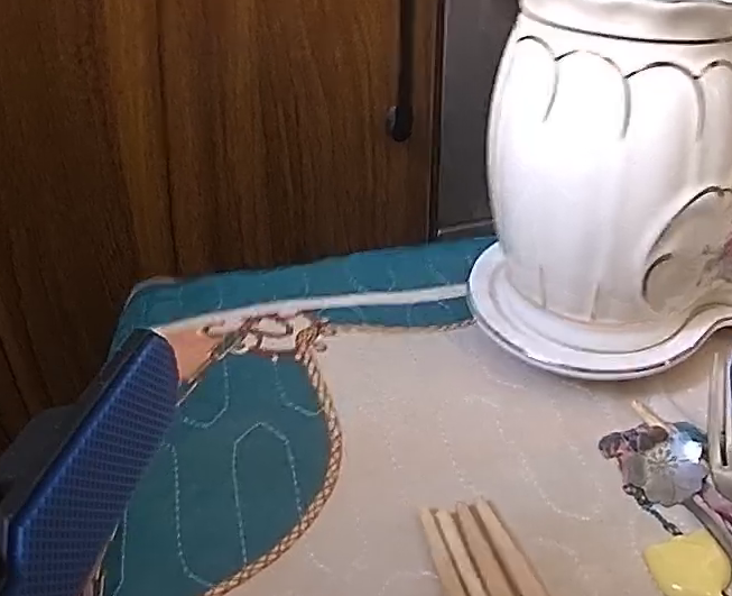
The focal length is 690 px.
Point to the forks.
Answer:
(726,440)

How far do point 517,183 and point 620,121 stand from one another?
0.147 feet

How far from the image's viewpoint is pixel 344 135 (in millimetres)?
454

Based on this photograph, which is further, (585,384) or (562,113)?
(585,384)

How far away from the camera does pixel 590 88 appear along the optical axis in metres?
0.188

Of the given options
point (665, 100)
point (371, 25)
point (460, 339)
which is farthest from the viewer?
point (371, 25)

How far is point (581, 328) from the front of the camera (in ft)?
0.791

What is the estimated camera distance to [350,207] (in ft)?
1.595

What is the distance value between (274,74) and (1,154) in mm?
184

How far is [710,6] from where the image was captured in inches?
6.53

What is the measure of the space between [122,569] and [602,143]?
19.4 cm

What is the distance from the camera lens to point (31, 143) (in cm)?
38.9

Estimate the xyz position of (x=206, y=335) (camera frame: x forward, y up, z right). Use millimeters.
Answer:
(281, -17, -65)

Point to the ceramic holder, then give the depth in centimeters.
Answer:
(682, 173), 19.1 centimeters

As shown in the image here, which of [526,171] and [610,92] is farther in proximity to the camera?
[526,171]

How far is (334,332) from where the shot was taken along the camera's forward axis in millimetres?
281

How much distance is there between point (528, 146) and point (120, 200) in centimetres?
30.5

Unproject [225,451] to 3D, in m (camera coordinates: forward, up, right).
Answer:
(0.230, -0.054, -0.048)

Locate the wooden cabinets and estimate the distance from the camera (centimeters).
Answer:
(100,37), 36.8 centimeters

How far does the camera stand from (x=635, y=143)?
0.187m
